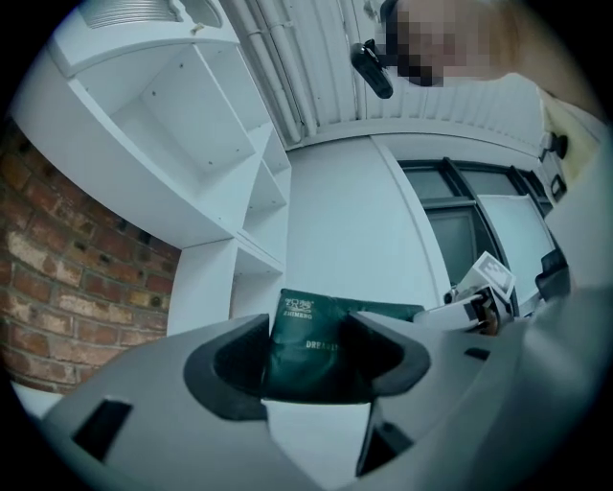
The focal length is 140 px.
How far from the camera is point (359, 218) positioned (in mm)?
874

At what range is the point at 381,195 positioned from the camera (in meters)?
0.905

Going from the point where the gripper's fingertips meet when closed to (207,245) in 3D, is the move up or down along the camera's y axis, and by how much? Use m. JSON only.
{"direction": "up", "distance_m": 0.052}

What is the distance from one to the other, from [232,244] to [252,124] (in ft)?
2.044

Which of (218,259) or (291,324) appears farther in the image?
(218,259)

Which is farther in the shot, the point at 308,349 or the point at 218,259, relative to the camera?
the point at 218,259

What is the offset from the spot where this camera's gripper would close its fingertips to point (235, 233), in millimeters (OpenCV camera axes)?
(-168, -80, 193)

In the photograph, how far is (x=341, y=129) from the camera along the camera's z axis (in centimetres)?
117.5

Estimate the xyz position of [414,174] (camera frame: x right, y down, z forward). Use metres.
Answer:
(1.197, -0.794, 1.297)

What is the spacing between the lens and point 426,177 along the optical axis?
1244 millimetres

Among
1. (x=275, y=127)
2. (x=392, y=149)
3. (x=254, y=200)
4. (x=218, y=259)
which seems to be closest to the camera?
(x=218, y=259)

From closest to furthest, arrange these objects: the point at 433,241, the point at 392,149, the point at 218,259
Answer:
the point at 218,259 < the point at 433,241 < the point at 392,149

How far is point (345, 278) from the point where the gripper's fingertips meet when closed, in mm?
677

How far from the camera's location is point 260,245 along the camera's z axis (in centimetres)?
39.7

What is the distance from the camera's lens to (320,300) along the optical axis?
9.7cm

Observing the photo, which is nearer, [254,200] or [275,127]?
[254,200]

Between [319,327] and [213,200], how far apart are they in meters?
0.437

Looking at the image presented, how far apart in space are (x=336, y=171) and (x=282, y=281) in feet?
3.315

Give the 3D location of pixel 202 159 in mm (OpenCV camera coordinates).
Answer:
(-369, -304, 404)

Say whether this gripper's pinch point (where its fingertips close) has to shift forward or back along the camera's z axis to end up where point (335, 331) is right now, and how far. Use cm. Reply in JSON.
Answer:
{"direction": "back", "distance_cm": 2.2}

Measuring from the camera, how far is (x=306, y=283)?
78.7 centimetres

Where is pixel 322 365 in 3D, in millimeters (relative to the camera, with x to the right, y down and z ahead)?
(10, 75, 75)

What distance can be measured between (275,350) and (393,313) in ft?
0.300

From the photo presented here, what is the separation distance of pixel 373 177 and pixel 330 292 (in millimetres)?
886

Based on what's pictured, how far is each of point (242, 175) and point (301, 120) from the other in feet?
3.864

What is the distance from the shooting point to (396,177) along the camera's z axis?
0.935m

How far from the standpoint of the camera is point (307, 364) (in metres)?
0.074
